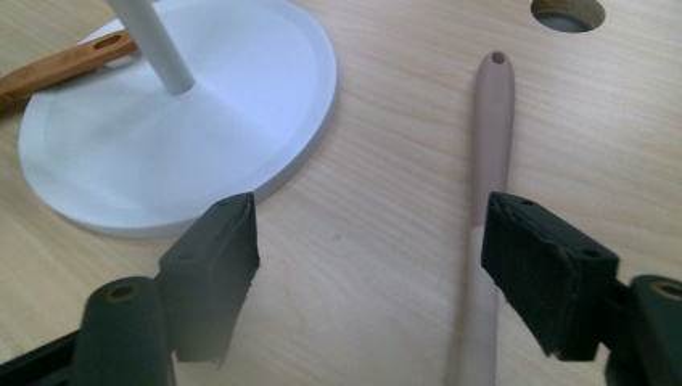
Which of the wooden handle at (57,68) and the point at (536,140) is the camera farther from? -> wooden handle at (57,68)
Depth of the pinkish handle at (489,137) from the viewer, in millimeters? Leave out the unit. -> 183
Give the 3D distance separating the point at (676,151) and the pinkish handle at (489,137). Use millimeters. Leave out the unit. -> 103
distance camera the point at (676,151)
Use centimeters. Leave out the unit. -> 18.8
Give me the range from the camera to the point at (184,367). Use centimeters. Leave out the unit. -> 15.6
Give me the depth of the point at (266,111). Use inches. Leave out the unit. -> 8.4
